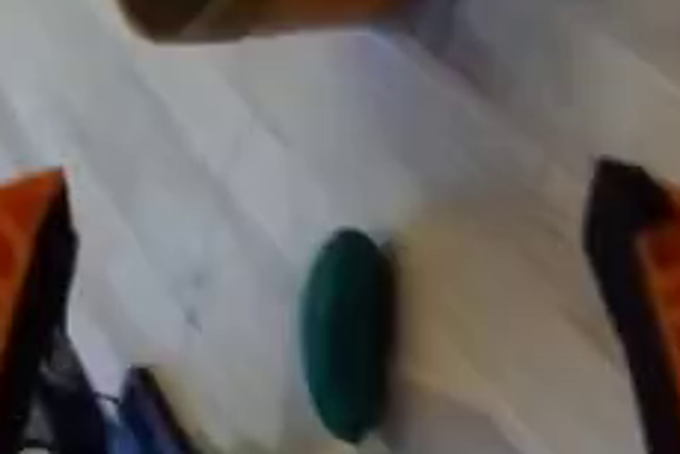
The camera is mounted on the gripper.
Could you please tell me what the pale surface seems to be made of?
It seems to be made of wood or a wood-look laminate.
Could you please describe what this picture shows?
A dark green, elongated object that looks like a cucumber lies on a pale, wood-look surface between two orange and black gripper fingers, with a brownish object partly visible at the top and some dark and blue items at the lower left.
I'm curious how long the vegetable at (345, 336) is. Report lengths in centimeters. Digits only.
8.7
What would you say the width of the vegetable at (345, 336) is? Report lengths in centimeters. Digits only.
3.8
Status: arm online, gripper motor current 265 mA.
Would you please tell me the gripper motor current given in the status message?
The gripper motor current is 265 mA.
